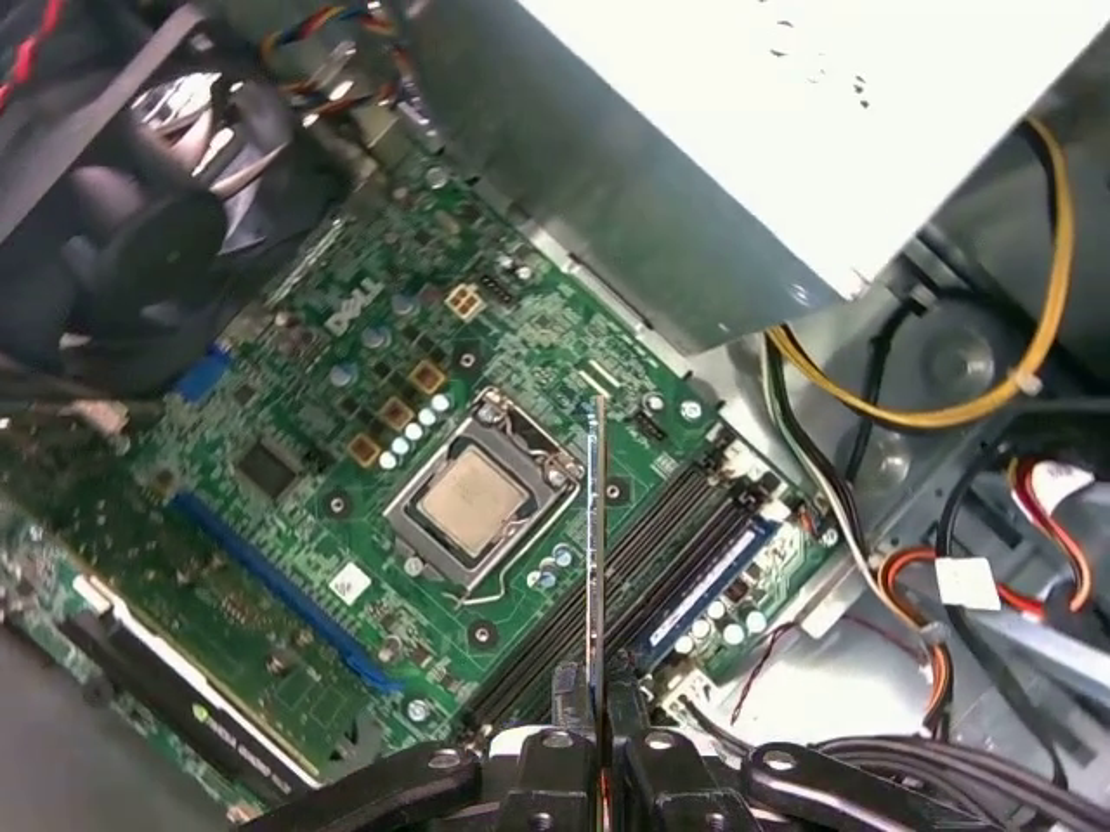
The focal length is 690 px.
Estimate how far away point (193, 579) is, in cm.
22.3
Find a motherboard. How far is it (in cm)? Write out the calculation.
Position in the image: (318, 562)
Edges: (124, 706), (652, 354)
Size in the image = sqrt((652 - 124)**2 + (706 - 354)**2) = 635 px
Physical size ~ 24.7 cm
Depth = focal length * physical size / size in the image = 690 * 24.7 / 635 = 26.8 cm
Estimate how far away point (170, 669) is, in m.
0.20
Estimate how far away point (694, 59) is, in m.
0.12
